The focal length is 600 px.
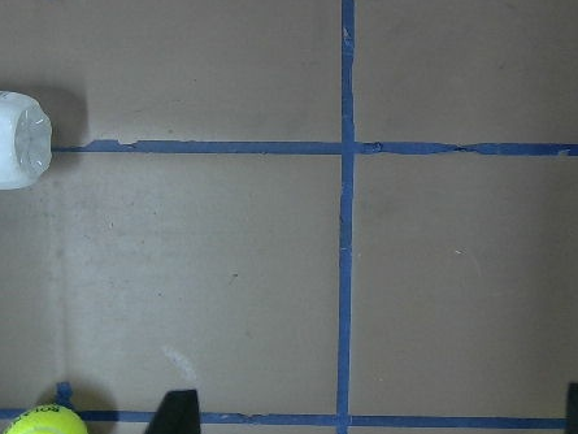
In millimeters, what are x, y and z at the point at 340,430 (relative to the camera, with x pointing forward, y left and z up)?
(535, -46, -186)

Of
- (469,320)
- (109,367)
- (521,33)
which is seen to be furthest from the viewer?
(109,367)

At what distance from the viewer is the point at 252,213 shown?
1.656ft

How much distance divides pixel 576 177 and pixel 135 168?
1.189ft

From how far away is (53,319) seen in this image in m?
0.540

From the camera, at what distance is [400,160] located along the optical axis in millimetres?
484

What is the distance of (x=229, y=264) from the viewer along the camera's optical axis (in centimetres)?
51.5

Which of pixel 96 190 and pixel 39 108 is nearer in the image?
pixel 39 108

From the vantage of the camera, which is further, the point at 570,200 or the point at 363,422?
the point at 363,422

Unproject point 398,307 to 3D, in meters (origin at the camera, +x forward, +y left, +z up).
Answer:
(0.509, -0.093, -0.077)

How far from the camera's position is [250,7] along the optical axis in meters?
0.472

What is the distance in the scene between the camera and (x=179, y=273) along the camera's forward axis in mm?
521

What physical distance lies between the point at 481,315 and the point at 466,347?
0.102 ft

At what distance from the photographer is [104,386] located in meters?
0.547

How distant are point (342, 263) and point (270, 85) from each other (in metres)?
0.159

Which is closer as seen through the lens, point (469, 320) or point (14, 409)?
point (469, 320)

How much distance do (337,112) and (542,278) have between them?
22.1cm

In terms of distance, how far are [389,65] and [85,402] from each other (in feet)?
1.281

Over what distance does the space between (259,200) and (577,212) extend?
263 millimetres

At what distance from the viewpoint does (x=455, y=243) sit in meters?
0.493

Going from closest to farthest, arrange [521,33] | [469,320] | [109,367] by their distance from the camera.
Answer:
1. [521,33]
2. [469,320]
3. [109,367]

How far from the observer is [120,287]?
52.8 cm

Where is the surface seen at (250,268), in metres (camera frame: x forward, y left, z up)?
(0.514, 0.032, -0.043)
